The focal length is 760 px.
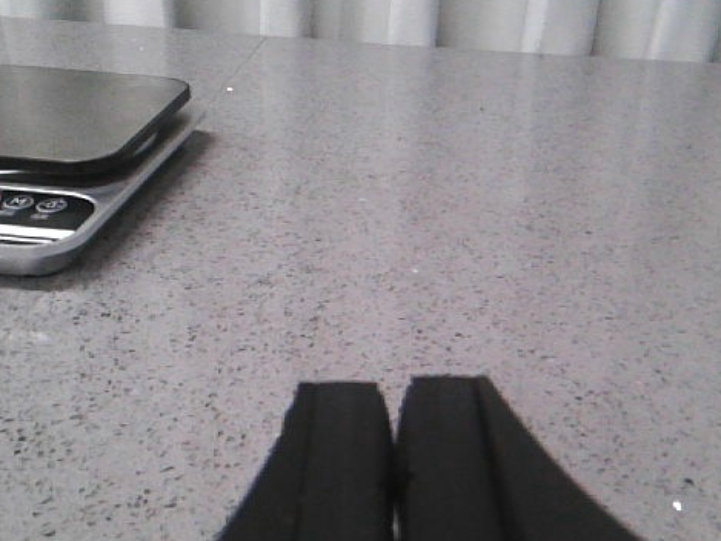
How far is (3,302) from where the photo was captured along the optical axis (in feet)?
0.992

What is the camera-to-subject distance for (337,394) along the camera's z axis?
105 mm

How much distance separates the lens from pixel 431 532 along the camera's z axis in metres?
0.080

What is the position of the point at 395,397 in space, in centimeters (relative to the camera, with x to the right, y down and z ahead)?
(1.2, 4.3, 26.2)

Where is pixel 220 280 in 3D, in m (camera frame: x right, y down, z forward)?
(-0.060, 0.004, 0.325)

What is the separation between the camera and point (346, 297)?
0.318m

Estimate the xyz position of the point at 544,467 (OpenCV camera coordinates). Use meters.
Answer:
(0.021, 0.022, 0.087)

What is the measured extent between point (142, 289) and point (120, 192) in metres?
0.056

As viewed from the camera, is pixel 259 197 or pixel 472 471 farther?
pixel 259 197

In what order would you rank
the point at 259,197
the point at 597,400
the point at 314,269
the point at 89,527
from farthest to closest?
the point at 259,197 > the point at 314,269 > the point at 597,400 > the point at 89,527

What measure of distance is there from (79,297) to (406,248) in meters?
0.146

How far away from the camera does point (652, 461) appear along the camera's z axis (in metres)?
0.241

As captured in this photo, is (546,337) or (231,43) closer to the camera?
(546,337)

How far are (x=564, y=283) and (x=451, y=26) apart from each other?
1.604ft

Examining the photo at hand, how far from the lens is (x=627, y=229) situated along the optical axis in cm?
39.1

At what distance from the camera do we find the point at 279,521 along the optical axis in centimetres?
7.9

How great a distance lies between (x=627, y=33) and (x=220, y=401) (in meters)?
0.649

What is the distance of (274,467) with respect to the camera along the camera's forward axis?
0.089 metres

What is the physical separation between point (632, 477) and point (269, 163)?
0.282 meters

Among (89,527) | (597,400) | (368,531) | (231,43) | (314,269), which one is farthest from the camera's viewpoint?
(231,43)

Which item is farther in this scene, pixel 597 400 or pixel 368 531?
pixel 597 400

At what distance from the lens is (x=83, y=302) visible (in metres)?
0.305

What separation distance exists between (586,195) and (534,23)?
380mm
